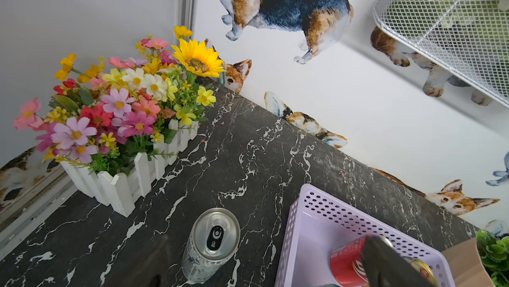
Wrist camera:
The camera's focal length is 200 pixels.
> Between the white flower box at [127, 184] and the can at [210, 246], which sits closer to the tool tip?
The can.
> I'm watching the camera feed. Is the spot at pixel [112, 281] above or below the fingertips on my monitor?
Below.
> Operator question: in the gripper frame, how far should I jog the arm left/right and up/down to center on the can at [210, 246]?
64 mm left, 115 mm down.
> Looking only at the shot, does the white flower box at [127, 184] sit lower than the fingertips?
No.
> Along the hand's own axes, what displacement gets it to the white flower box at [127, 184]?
198 mm left, 99 mm down, 158 mm forward.
